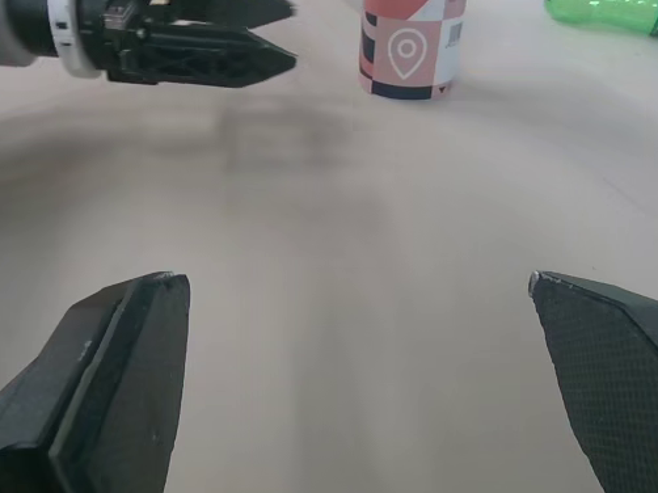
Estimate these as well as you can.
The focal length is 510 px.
The depth of the tube at x=416, y=7 is 31 cm.
The picture puts the spot at x=372, y=184 at a depth of 26 cm.
The spot at x=205, y=147 sits 29 cm from the camera.
Relative to the camera, the spot at x=159, y=46 is deeper than the spot at x=332, y=424 by 7 cm.
distance from the spot at x=332, y=424 to the tube at x=416, y=7 is roughly 25 cm
